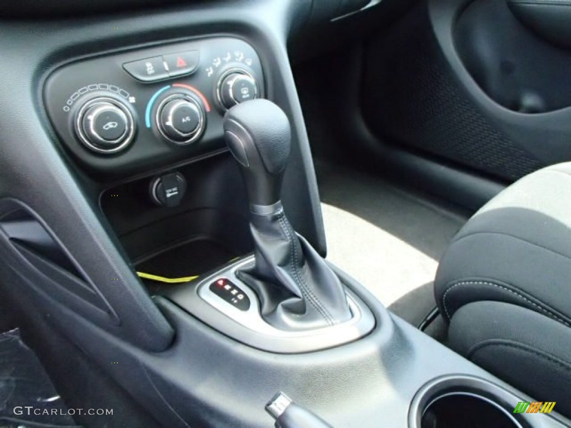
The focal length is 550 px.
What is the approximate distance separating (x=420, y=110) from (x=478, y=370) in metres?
0.99

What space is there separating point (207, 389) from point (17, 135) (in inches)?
13.5

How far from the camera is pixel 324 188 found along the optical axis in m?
1.63

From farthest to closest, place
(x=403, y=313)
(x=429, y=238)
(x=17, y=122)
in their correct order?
(x=429, y=238) → (x=403, y=313) → (x=17, y=122)

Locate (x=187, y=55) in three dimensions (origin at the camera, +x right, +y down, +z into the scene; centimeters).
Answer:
(-13, -20, 71)

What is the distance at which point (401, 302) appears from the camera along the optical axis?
1193 millimetres

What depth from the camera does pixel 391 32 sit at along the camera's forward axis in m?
1.50

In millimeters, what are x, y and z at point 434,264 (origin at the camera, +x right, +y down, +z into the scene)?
(354, 122, 1313)

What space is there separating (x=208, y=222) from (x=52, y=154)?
1.15ft

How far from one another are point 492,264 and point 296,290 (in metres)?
0.34

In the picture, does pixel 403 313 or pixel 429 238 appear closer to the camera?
pixel 403 313

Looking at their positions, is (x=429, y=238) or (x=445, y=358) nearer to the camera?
(x=445, y=358)

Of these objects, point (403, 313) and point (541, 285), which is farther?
point (403, 313)

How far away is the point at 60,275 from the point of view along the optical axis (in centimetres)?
71

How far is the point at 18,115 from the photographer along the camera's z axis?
0.57m

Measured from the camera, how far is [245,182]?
69 cm

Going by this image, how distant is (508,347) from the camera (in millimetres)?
728

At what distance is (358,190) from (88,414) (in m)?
0.98

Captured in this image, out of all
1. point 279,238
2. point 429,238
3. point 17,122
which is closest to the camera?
point 17,122

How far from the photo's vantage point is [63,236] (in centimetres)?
62

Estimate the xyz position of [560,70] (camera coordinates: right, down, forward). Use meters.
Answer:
(0.61, -0.32, 1.23)

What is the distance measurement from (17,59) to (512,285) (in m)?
0.69

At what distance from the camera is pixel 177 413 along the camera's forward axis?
0.68 m
